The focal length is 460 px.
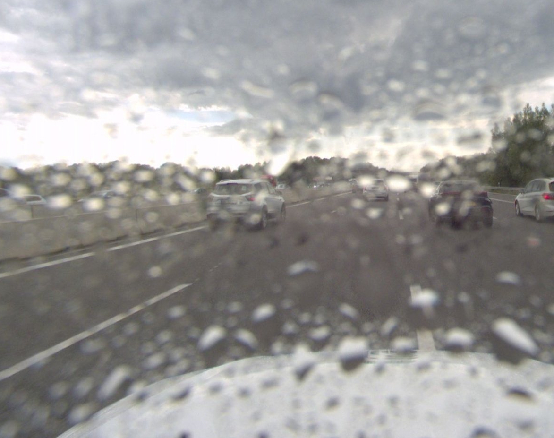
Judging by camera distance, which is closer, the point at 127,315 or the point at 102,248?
the point at 127,315

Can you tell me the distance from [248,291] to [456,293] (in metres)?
2.96

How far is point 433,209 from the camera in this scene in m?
12.4

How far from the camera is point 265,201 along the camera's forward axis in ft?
51.8

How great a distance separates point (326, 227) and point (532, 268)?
914 cm

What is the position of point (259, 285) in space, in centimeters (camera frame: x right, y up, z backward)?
(-18, -97, -722)

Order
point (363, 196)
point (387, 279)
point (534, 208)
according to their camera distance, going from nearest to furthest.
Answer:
point (387, 279) < point (534, 208) < point (363, 196)

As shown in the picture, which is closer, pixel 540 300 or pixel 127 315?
pixel 540 300

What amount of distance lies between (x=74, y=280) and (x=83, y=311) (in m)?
2.16

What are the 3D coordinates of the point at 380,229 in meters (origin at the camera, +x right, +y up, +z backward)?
(3.38, -0.35, -14.42)

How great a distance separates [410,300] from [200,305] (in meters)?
2.72

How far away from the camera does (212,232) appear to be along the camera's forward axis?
51.5ft

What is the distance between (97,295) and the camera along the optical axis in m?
7.23

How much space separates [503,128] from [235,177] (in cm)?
5482

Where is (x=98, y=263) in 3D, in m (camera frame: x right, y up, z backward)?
(-3.47, -0.84, -10.45)

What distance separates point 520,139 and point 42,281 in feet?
161

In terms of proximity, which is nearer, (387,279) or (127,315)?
(127,315)

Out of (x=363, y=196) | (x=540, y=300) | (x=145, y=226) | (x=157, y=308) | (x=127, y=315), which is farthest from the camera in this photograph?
(x=363, y=196)

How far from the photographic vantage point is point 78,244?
12932 mm

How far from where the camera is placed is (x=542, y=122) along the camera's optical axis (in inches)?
1795

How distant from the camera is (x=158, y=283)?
7.71 m

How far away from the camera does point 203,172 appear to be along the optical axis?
44.5ft

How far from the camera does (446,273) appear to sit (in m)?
7.21
